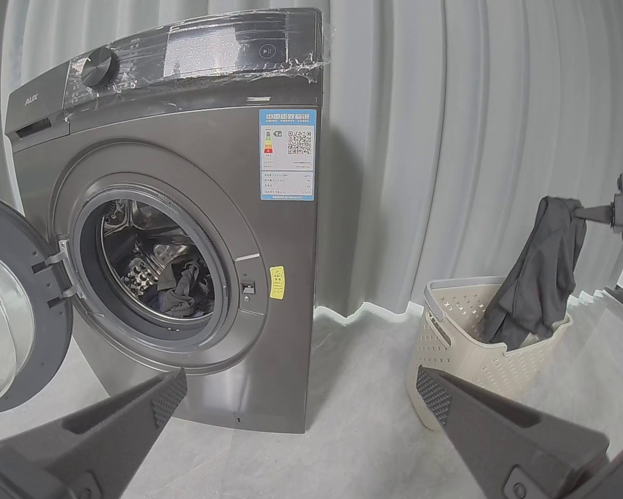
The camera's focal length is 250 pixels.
Give me the depth of the spot at <502, 253>.
=> Maybe 984 mm.
Check if the spot at <349, 316> is closer to camera than the basket at <451, 341>.
=> no
Guess how far the spot at <171, 281> is from the lens.
=> About 535 mm.
Can you tell me whether the spot at <202, 40> or the spot at <343, 291> is closer to the camera?
=> That would be the spot at <202, 40>.
What's the camera depth reading for the spot at <194, 331>?
=> About 448 mm.
